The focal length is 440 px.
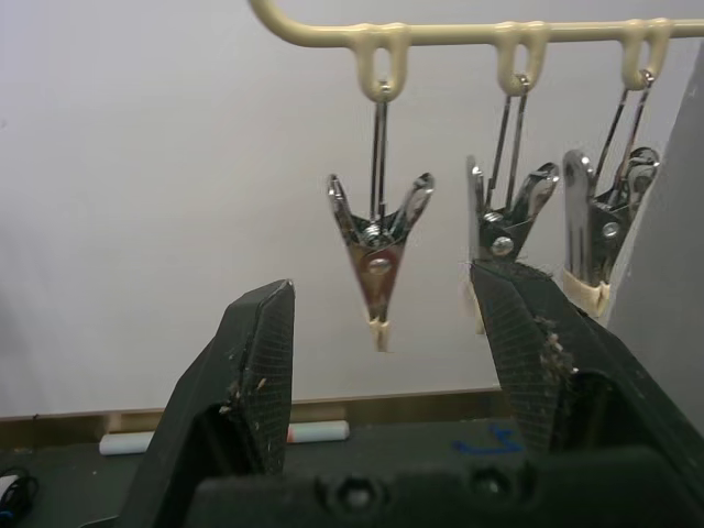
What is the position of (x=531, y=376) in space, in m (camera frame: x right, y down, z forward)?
(0.030, 0.020, 0.072)

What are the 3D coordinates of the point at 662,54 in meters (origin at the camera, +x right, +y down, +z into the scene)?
(0.104, -0.070, 0.144)

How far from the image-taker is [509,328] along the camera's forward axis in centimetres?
8.3

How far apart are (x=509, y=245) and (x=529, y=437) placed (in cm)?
12.7

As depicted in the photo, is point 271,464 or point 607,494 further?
point 271,464

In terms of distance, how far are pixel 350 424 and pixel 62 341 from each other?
2.106 feet

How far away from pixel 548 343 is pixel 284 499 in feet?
0.147

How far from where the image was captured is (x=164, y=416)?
0.064m

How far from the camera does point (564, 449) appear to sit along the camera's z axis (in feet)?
0.220

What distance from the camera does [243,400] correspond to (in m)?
0.065

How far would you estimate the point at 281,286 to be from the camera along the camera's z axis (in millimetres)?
103

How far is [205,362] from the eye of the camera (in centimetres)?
7.1

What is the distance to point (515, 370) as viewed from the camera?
0.079 metres

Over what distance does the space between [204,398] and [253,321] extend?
0.017m

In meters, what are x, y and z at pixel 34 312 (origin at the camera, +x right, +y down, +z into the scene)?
(-0.628, 0.103, 0.825)

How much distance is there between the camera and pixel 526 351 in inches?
2.93

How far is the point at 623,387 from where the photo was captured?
0.202 ft

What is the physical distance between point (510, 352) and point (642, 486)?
3.3 cm

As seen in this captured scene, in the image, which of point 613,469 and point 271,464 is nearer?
point 613,469
